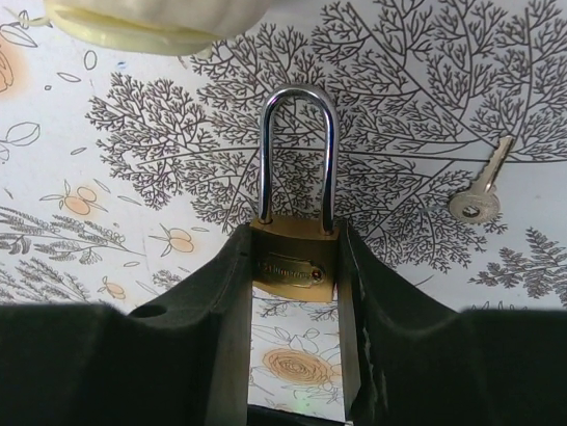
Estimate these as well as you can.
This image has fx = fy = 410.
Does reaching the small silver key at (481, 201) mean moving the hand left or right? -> right
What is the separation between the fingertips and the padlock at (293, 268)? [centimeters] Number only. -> 1.7
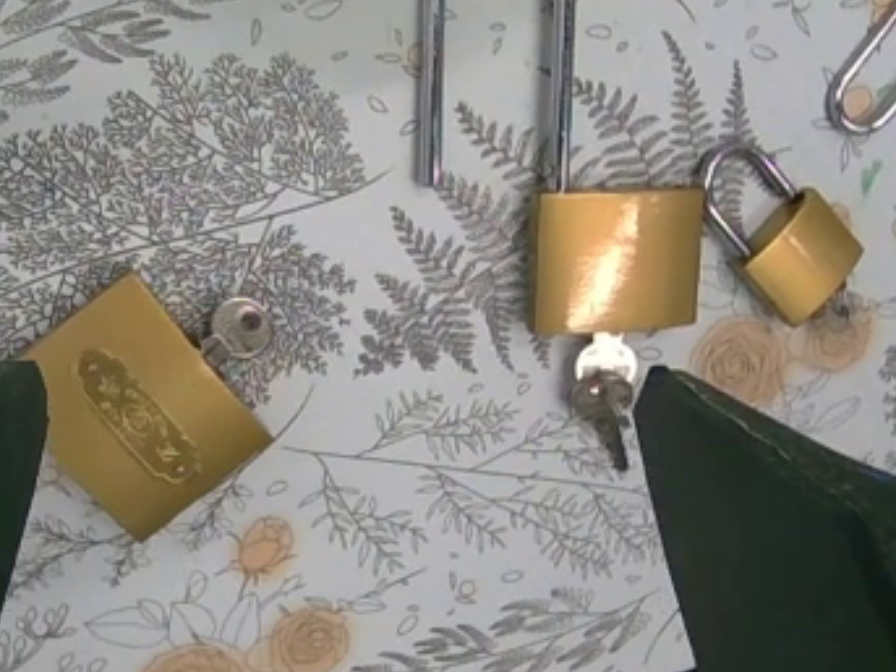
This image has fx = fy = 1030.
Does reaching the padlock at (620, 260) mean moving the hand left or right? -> right
